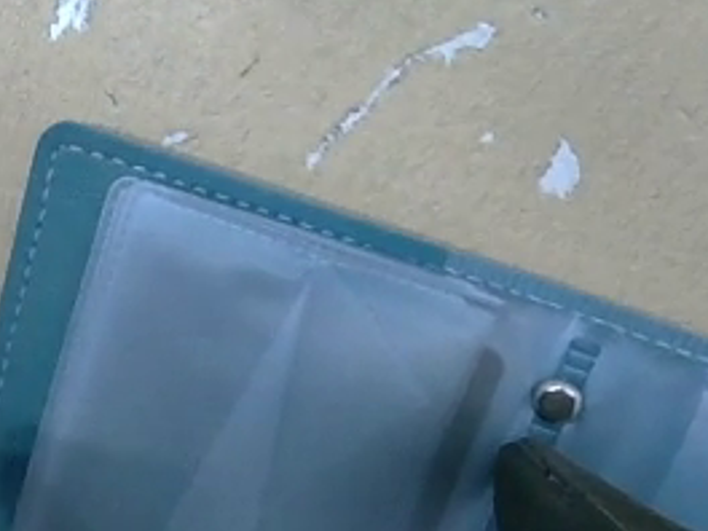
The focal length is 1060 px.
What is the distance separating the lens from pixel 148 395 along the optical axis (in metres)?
0.16

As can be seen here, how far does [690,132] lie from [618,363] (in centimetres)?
3.2

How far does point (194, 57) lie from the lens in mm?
148

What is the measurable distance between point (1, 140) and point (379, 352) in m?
0.06

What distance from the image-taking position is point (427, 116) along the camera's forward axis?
14.7cm

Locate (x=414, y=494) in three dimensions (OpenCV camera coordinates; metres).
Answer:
(0.009, 0.034, 0.155)

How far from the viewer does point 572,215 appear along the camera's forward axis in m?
0.15

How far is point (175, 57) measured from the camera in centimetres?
14.8

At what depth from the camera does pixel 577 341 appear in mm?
151

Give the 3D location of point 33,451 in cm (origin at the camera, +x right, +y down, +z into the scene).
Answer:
(-5.0, 2.9, 15.8)

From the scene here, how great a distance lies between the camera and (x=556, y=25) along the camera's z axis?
0.14 meters

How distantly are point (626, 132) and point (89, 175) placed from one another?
74 millimetres

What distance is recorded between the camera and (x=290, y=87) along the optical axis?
0.15m

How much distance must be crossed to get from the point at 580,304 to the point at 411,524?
0.133ft

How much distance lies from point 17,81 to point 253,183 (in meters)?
0.04

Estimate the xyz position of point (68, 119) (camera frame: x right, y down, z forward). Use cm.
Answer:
(-4.1, -2.1, 15.0)

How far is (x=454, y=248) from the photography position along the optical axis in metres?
0.15

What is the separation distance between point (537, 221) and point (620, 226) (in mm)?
11
